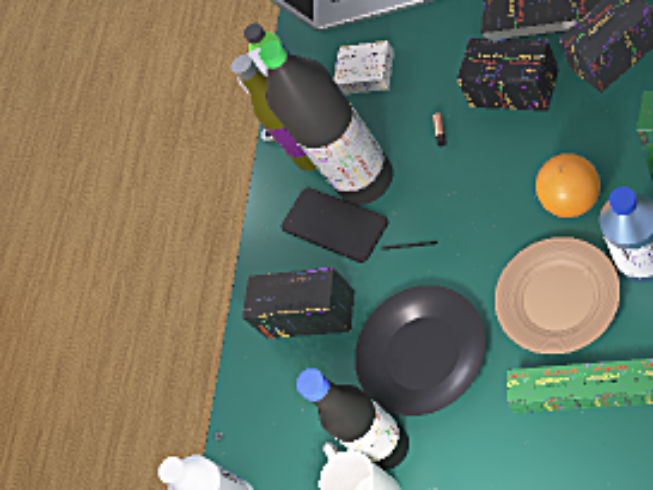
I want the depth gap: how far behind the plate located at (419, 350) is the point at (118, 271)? Roughly 1.35m.
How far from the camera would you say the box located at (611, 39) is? 1.36m from the camera.
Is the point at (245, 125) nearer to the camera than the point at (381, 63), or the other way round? It's the point at (381, 63).
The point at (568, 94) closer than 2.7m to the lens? Yes
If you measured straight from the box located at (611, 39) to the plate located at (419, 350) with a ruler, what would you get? Looks like 0.48m.
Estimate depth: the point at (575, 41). About 1.38m from the camera.
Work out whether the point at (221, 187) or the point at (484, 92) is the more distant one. The point at (221, 187), it's more distant.
